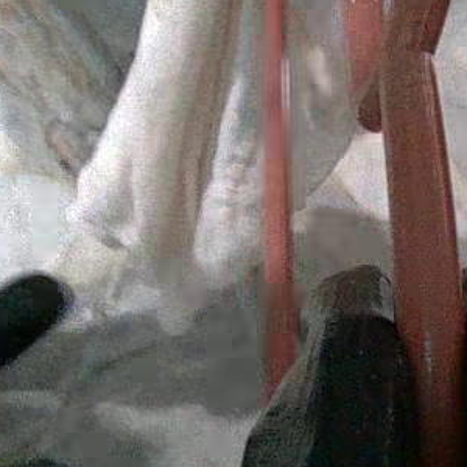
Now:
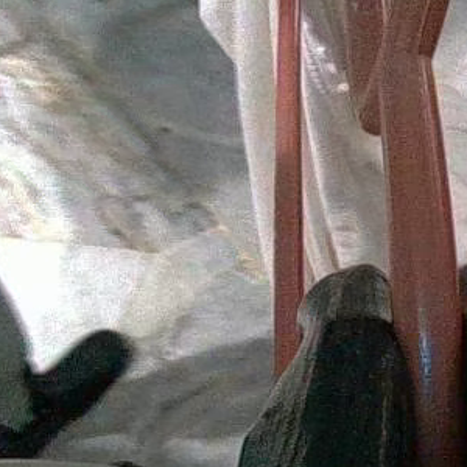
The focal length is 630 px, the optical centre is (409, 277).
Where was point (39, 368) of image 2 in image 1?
out of view
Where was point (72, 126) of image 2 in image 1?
[24, 35]
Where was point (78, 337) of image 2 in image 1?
[8, 277]
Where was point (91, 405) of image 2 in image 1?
[13, 355]
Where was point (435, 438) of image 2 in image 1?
on the gripper
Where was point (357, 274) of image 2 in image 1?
on the gripper
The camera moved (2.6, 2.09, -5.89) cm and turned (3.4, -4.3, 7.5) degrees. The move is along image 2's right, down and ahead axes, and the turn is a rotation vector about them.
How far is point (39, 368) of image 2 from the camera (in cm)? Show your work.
In image 1: out of view, so can't triangulate
Depth ≈ 73.9 cm
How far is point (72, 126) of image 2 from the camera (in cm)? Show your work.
In image 1: (24, 35)
Lens distortion: too large to triangulate
Depth ≈ 88.3 cm
